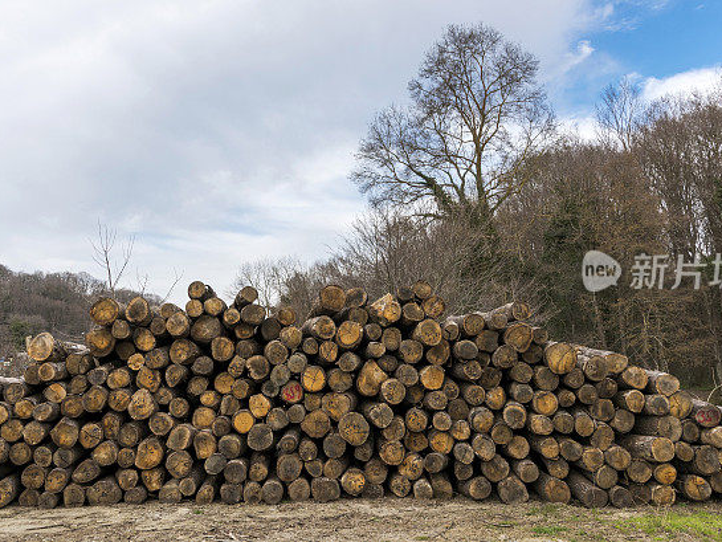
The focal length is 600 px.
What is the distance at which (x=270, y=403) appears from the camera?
5559mm

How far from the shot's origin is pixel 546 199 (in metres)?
22.7

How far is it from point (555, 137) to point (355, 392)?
20.6m

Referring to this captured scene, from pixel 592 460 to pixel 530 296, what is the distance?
49.7ft

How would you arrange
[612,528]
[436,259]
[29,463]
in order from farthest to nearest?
[436,259], [29,463], [612,528]

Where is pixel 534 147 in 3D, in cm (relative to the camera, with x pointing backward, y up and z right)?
(-2324, 471, 662)

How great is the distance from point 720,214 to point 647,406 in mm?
21319

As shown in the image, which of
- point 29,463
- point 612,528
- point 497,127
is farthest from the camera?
point 497,127

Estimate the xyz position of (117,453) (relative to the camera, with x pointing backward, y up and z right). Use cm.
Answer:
(-544, -167, -222)

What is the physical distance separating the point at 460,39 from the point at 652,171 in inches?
383

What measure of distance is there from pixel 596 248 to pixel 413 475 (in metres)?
17.8

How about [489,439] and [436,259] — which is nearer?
[489,439]

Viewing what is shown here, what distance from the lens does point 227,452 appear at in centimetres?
544

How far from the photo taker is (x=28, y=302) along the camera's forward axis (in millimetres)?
41913

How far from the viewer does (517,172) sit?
22515mm

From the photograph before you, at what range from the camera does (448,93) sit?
23.2 m

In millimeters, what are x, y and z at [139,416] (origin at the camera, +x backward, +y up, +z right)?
(-5454, -1330, -2020)

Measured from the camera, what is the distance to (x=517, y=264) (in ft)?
67.4

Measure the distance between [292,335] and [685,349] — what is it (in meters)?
18.5

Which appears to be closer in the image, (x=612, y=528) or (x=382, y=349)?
(x=612, y=528)

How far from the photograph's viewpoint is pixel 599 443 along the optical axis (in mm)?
5380

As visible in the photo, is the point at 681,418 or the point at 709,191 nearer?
the point at 681,418

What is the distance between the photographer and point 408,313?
5.61m
